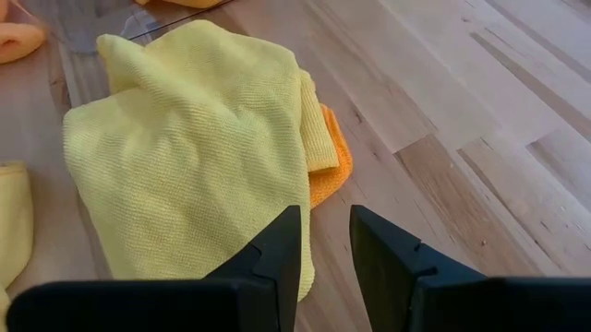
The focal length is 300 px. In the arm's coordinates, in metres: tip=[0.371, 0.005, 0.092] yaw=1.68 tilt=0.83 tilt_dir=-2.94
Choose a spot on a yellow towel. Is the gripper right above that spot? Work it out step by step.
Yellow towel: at (187, 160)
Spot straight below the gripper: (332, 264)
Error right in the picture ≈ -0.083 m
Error up in the picture ≈ 0.051 m
Picture right, in the arm's axes = (cos(yaw), sin(yaw)) = (cos(1.68), sin(1.68)) = (-0.109, 0.994)
Picture up, in the arm's axes = (-sin(yaw), cos(yaw)) = (-0.994, -0.109)
Move = error right * picture right + error up * picture up = -0.083 * (-0.109, 0.994) + 0.051 * (-0.994, -0.109) = (-0.042, -0.088) m
Target = tip + move = (0.371, 0.005) + (-0.042, -0.088) = (0.329, -0.083) m
Distance to move = sqrt((-0.042)^2 + (-0.088)^2) = 0.098 m
Lined up (within 0.02 m)? 0.098 >= 0.02, so no
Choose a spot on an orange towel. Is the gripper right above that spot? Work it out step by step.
Orange towel: at (327, 179)
Spot straight below the gripper: (332, 264)
Error right in the picture ≈ -0.001 m
Error up in the picture ≈ 0.053 m
Picture right, in the arm's axes = (cos(yaw), sin(yaw)) = (cos(1.68), sin(1.68)) = (-0.109, 0.994)
Picture up, in the arm's axes = (-sin(yaw), cos(yaw)) = (-0.994, -0.109)
Move = error right * picture right + error up * picture up = -0.001 * (-0.109, 0.994) + 0.053 * (-0.994, -0.109) = (-0.053, -0.007) m
Target = tip + move = (0.371, 0.005) + (-0.053, -0.007) = (0.318, -0.002) m
Distance to move = sqrt((-0.053)^2 + (-0.007)^2) = 0.053 m
Lined up (within 0.02 m)? 0.053 >= 0.02, so no
